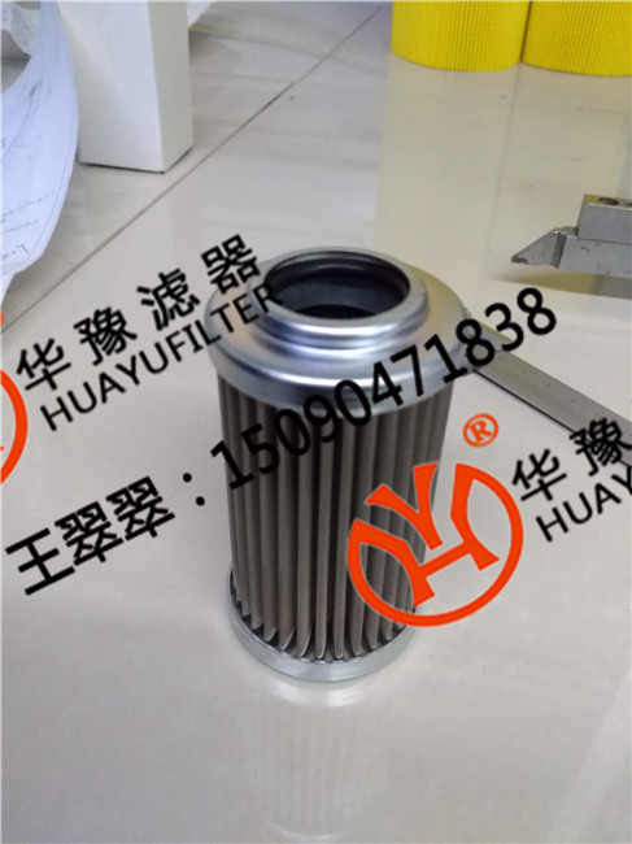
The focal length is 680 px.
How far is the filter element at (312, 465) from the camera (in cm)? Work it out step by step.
Edge pixels: (333, 248), (354, 677)
Real span ≈ 8.7 cm
Apparent span = √((354 − 333)² + (677 − 248)²) = 430 px
Depth = focal length × real span ÷ apparent span = 680 × 8.7 ÷ 430 = 13.8 cm
